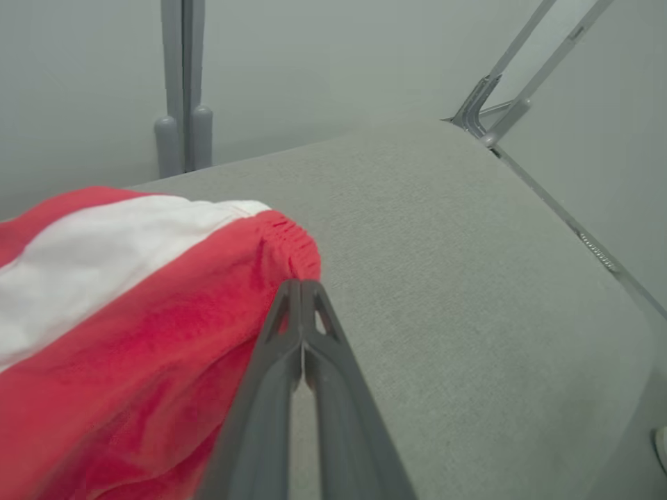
From the lens, the spot at (68, 135) is about 483mm away.
Along the optical axis, the spot at (524, 162) lies beyond the spot at (231, 127) by 464mm.
The real-world distance between the spot at (68, 135) and the spot at (524, 162) is approximately 1222mm.
